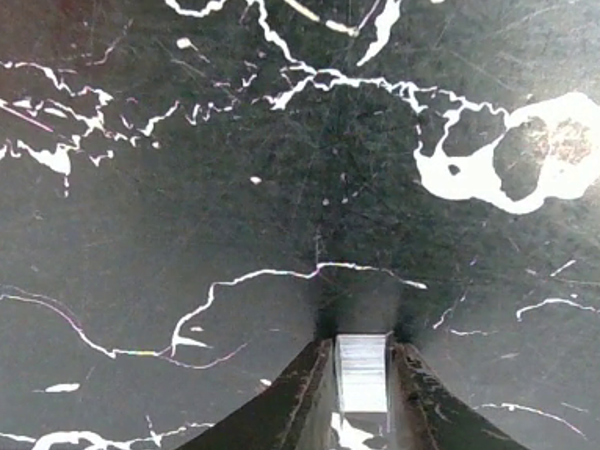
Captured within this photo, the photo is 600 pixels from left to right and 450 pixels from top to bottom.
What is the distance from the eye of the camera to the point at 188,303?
5.97 inches

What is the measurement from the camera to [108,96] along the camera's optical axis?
131 mm

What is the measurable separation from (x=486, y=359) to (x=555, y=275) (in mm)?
28

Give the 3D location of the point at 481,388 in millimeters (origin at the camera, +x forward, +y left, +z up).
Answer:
(148, -46, -41)

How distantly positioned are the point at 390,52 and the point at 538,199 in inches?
1.69

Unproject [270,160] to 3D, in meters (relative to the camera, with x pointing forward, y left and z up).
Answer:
(0.131, 0.006, 0.013)

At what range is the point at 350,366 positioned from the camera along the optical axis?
150 millimetres

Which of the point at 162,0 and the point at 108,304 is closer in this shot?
the point at 162,0

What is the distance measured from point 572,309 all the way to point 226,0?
9.9 centimetres

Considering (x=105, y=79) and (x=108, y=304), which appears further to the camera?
(x=108, y=304)

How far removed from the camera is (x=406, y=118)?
12.2 centimetres

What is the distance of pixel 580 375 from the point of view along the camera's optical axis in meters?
0.142

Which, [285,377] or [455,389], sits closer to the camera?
[285,377]

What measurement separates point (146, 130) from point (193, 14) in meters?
0.026

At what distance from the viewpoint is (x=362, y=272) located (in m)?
0.140

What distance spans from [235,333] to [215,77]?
62mm

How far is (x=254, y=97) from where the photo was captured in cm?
12.6

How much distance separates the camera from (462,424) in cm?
8.8

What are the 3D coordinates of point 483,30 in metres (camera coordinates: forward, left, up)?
(0.113, -0.034, 0.036)

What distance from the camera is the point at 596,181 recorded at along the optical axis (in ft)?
0.395

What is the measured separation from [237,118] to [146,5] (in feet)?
0.086
